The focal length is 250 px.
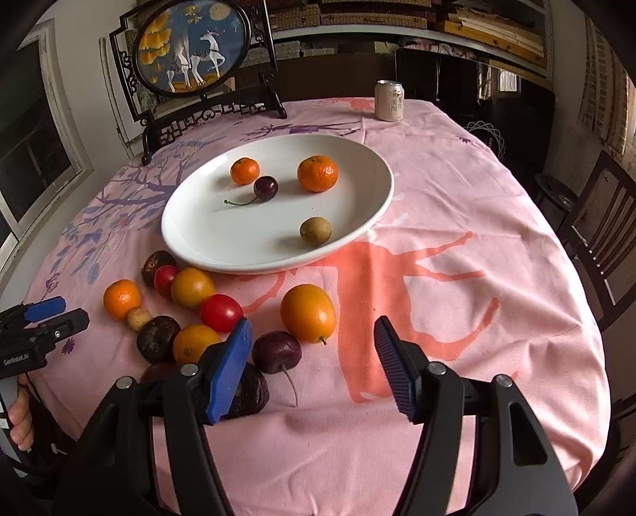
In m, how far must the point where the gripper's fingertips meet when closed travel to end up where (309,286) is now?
0.036

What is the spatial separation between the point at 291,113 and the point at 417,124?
317 mm

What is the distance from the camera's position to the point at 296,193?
0.887 ft

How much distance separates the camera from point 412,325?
159mm

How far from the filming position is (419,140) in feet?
1.169

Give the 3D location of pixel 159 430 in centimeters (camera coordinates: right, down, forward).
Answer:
(-10.9, 12.1, 11.4)

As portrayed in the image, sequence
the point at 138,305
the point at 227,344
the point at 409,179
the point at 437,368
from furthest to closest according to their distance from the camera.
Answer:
1. the point at 409,179
2. the point at 138,305
3. the point at 227,344
4. the point at 437,368

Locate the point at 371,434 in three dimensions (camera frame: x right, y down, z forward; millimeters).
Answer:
(32, 100, 111)

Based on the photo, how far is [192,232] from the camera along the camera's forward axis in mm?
238

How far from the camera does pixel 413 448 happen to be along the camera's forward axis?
0.327 ft

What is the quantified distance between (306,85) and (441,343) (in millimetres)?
1282

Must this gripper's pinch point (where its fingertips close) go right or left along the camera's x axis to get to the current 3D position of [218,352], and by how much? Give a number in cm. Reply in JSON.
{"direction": "left", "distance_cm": 3.9}

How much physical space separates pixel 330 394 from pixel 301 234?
5.14 inches

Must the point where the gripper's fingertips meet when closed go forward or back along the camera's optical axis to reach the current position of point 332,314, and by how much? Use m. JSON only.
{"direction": "forward", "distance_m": 0.024}

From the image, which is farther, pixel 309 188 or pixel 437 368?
pixel 309 188

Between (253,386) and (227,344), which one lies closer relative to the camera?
(227,344)

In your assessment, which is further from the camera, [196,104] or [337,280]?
[196,104]

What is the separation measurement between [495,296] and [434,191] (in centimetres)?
14.9

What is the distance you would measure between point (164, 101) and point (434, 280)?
1842 mm

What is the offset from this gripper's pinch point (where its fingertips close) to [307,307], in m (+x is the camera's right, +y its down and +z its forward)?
(-0.006, -0.007, 0.019)

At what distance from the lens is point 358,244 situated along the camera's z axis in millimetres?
214

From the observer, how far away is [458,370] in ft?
0.426

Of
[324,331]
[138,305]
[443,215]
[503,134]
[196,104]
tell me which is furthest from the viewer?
[503,134]

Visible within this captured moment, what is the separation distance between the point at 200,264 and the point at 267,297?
5.9 centimetres

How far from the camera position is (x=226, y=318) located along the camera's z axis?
16.0cm

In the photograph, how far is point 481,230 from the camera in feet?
0.679

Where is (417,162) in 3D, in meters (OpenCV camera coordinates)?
(0.147, -0.139, 0.309)
